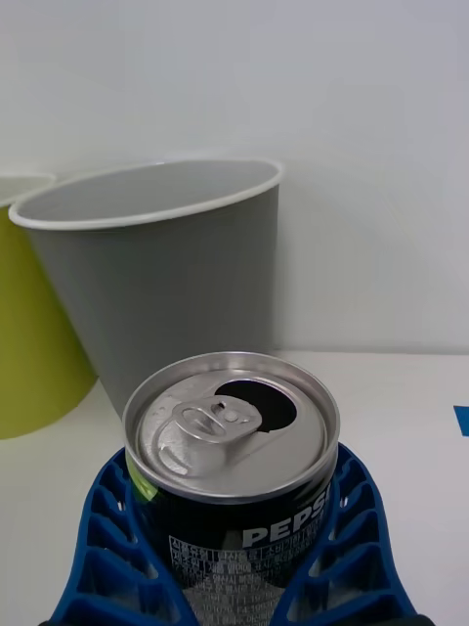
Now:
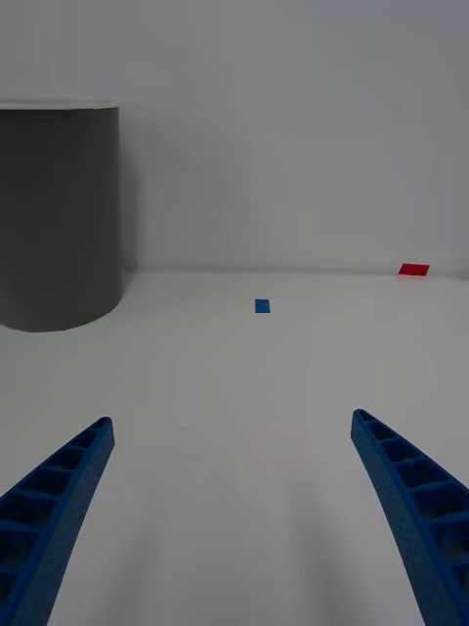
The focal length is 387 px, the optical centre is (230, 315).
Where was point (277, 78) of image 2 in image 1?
out of view
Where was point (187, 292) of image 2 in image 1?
[353, 392]
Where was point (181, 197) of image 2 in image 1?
[343, 264]
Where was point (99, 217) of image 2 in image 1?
[254, 326]
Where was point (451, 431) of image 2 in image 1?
out of view
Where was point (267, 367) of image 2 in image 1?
out of view
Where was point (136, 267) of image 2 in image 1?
[280, 346]
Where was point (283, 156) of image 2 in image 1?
out of view
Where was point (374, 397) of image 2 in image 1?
out of view
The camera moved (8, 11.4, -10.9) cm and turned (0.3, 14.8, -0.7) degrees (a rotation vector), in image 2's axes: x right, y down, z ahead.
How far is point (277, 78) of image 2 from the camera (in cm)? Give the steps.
Match in image 1: out of view, so can't triangulate
Estimated depth ≈ 46.6 cm
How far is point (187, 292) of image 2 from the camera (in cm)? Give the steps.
Match in image 1: (353, 392)
Lens distortion: small
With the camera's turn undone = (353, 392) rotated by (-0.3, -14.8, 0.7) degrees = (248, 391)
Parallax in y = 391 - 292 = 99 px
Pixels from centre = 391 - 315 = 76 px
Depth = (focal length · move down - pixels from centre · move ahead) / parallax = (387 · 11.4 - 76 · (-10.9)) / 99 = (4411.8 - (-828.4)) / 99 = 5240.2 / 99 = 52.9 cm
